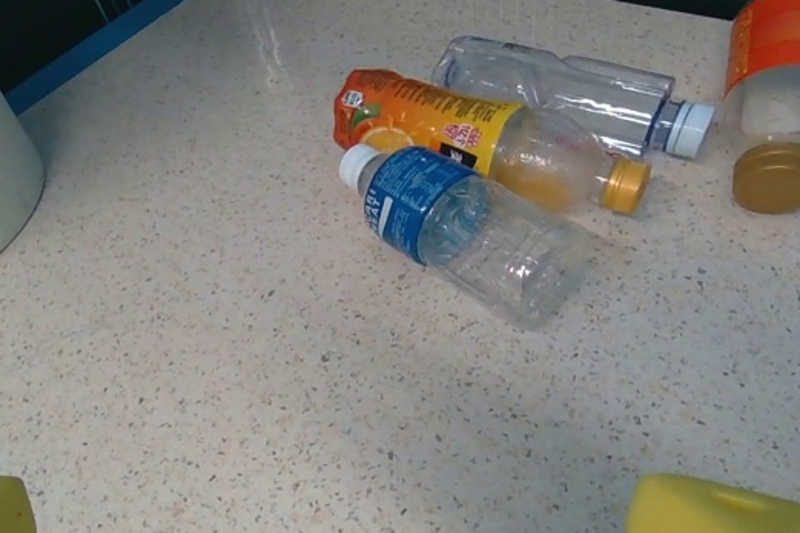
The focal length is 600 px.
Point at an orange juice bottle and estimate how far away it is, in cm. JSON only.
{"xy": [536, 152], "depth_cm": 35.2}
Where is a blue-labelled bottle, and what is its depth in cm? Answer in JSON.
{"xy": [512, 254], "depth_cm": 31.6}
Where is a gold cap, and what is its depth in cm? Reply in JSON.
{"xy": [771, 169], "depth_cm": 32.7}
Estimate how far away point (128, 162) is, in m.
0.518
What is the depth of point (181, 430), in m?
0.344
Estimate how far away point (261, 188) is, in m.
0.460
